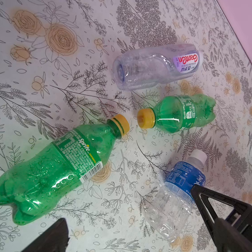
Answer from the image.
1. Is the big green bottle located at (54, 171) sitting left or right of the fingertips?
left
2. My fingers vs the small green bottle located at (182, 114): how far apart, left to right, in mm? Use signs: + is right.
70
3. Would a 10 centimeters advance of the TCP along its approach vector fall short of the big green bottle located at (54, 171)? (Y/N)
N.
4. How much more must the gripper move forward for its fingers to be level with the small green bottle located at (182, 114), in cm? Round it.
18
